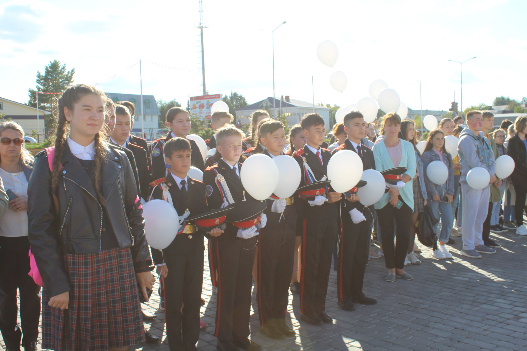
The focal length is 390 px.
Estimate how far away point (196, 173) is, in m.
4.16
